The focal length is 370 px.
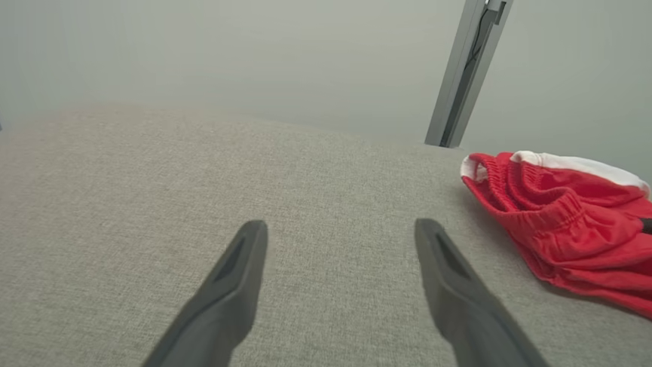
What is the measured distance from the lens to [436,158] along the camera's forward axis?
389 mm

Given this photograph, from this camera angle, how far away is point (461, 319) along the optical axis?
0.071 metres

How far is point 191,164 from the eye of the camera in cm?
31.4

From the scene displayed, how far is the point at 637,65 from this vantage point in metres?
0.574

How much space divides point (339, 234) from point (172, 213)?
114 millimetres

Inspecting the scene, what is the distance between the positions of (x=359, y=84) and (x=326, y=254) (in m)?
0.480

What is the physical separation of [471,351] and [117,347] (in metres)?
0.169

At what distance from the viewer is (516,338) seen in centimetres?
6.3

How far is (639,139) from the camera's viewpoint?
0.628 m

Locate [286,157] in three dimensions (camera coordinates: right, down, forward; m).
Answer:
(-0.036, -0.024, 0.345)

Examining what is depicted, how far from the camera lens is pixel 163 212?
10.02 inches

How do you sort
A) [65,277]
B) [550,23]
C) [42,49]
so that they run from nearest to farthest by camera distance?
[65,277], [550,23], [42,49]

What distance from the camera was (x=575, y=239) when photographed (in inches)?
8.33

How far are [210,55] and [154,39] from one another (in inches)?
3.91

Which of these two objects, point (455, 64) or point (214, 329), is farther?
point (455, 64)

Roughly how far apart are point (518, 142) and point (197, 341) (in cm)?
72.4

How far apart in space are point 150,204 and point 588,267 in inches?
11.23

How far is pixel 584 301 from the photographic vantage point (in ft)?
0.706

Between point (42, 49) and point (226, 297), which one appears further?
point (42, 49)

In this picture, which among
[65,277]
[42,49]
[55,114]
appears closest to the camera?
[65,277]

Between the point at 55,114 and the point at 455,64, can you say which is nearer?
the point at 55,114

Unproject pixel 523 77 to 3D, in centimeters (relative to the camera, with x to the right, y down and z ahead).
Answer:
(33.5, -18.0, 61.7)

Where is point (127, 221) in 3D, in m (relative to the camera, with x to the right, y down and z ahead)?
(-0.129, 0.025, 0.245)
